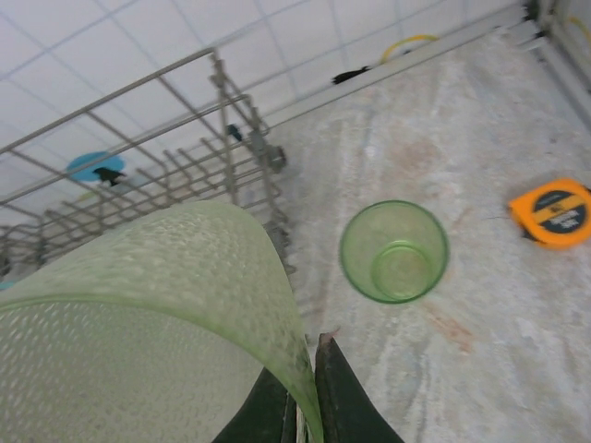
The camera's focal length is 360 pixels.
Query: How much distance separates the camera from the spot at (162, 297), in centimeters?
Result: 6.6 cm
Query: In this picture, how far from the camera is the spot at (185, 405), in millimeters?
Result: 125 mm
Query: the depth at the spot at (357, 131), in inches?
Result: 17.0 in
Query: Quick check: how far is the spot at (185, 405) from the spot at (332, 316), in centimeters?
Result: 25.8 cm
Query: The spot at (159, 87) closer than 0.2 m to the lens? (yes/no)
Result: no
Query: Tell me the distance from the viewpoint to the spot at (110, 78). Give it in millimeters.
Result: 411 mm
